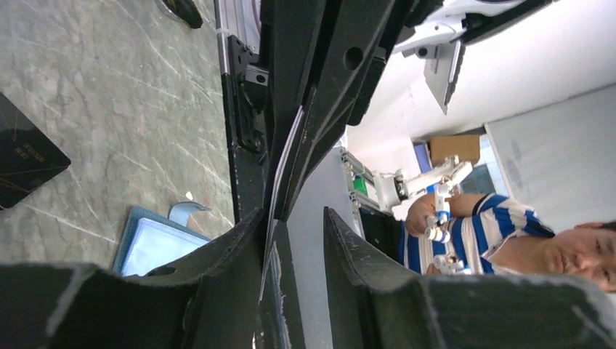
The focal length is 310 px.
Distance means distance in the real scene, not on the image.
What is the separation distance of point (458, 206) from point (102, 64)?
125.9cm

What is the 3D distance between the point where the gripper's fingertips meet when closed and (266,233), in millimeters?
17

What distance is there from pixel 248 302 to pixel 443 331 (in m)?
0.083

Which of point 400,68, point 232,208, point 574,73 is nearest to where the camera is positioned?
point 232,208

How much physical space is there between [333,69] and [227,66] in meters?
0.388

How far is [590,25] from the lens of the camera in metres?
1.374

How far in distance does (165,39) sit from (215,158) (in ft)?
0.501

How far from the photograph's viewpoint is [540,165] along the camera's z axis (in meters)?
2.321

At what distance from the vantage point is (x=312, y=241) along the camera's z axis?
578 millimetres

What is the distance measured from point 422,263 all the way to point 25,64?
1157mm

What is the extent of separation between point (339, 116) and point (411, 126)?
2.153m

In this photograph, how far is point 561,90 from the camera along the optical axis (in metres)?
2.075

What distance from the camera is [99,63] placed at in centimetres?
28.3

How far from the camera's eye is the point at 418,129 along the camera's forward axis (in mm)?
2295

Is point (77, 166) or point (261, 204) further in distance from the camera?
point (261, 204)

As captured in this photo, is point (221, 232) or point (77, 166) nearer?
point (77, 166)

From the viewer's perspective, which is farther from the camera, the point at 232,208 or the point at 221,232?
the point at 232,208

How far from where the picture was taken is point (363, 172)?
1047 mm

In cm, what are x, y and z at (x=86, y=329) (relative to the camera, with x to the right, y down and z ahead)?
(-2.4, 1.6, 3.3)

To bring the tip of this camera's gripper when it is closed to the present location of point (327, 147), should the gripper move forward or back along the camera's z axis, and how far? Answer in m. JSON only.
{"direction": "forward", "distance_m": 0.033}

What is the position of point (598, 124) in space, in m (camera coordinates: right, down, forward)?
(2.074, -0.368, 2.206)

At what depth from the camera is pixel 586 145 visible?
222.4 centimetres

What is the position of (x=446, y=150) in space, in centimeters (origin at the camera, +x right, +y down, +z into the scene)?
(106.0, -19.5, 238.1)

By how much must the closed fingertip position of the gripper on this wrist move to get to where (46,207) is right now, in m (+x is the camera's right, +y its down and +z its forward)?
(-0.174, 0.004, 0.065)

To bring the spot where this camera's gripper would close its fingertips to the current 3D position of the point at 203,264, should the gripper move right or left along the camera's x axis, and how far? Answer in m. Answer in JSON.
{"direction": "left", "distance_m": 0.020}

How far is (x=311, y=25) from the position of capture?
0.435 ft

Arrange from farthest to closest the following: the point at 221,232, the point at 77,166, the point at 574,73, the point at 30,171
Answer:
the point at 574,73, the point at 221,232, the point at 77,166, the point at 30,171
